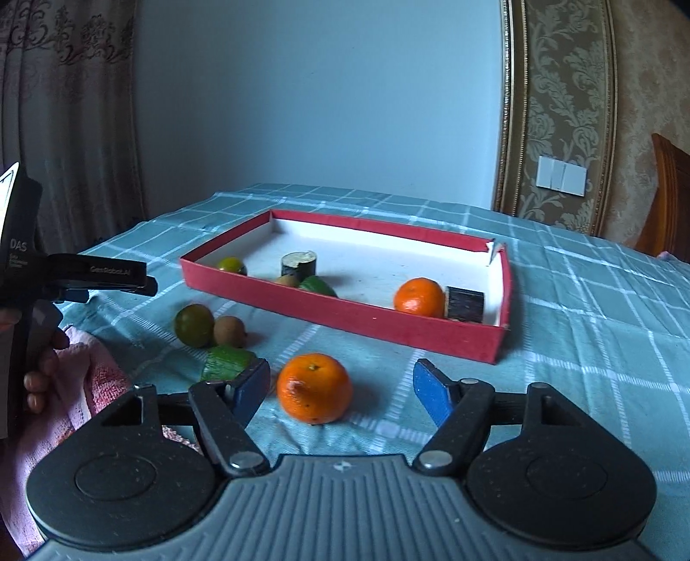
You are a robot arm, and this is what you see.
Shifting my gaze from the orange mandarin at pixel (419, 297) to the loose mandarin at pixel (314, 387) in this shot, do my eyes move left or right?
Answer: Left
If something were placed exactly halfway between the loose mandarin at pixel (314, 387) and the orange mandarin at pixel (419, 297), would it appear to the left of the loose mandarin at pixel (314, 387)?
Answer: No
